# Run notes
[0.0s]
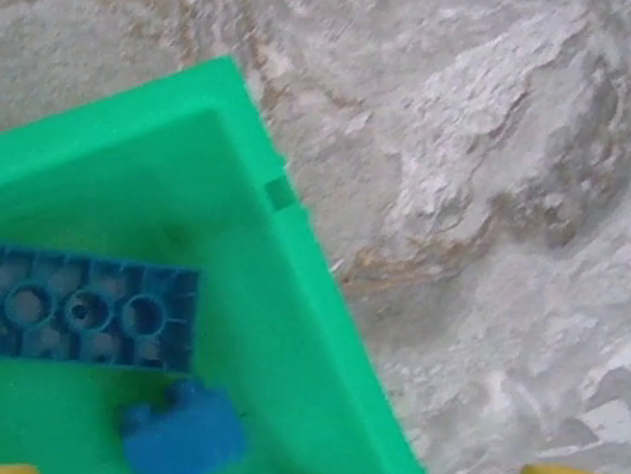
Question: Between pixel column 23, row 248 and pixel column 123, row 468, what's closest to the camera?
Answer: It looks like pixel column 23, row 248 is nearer.

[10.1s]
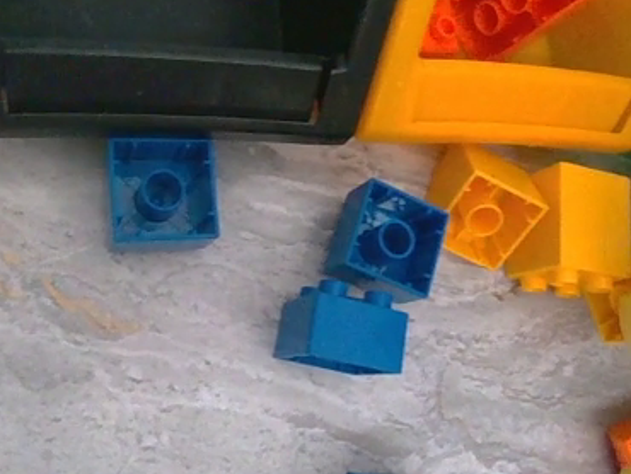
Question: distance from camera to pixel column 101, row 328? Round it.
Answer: 20 cm, roughly.

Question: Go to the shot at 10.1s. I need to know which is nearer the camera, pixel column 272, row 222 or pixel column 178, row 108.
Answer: Pixel column 178, row 108, it seems.

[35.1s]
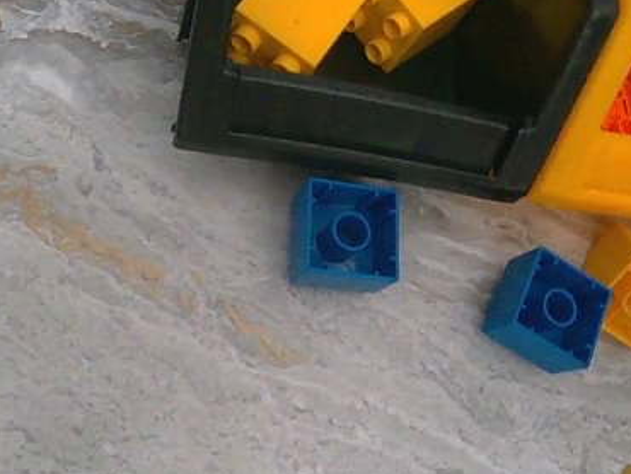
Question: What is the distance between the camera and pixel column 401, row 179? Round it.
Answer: Pixel column 401, row 179 sits about 22 cm away.

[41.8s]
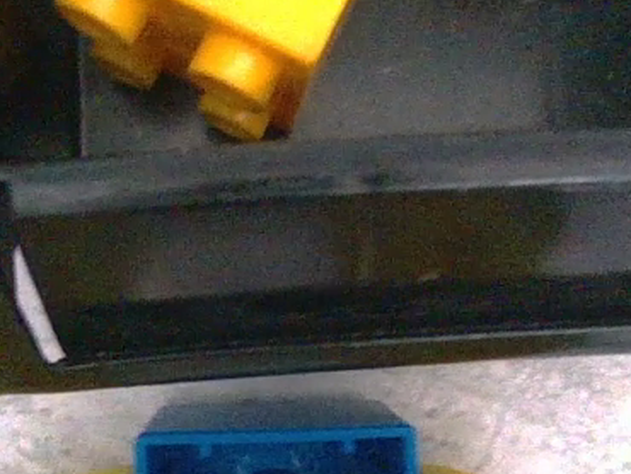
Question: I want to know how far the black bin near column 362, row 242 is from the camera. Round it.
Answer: About 6 cm from the camera.

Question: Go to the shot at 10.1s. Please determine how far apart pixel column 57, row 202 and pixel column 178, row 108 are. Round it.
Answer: That's roughly 5 cm.

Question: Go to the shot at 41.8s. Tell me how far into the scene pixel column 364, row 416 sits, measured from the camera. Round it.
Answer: The depth is 8 cm.

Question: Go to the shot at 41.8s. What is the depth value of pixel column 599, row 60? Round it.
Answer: Its depth is about 10 cm.

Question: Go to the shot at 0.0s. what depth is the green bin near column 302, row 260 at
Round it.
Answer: About 16 cm.

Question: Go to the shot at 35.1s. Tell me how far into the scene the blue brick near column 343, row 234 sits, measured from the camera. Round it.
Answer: 23 cm from the camera.

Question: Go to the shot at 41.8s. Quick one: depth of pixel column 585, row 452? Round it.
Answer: Somewhere near 10 cm.

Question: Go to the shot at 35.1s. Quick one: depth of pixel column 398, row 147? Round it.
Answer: 21 cm, roughly.

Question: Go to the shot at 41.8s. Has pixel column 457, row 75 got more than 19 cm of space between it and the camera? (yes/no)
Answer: no

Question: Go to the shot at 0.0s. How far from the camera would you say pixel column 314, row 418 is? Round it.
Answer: About 18 cm.

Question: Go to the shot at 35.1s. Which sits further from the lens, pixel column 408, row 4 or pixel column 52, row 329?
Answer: Pixel column 408, row 4 is the more distant one.

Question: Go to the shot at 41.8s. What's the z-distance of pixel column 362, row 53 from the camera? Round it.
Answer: I'd say 10 cm.

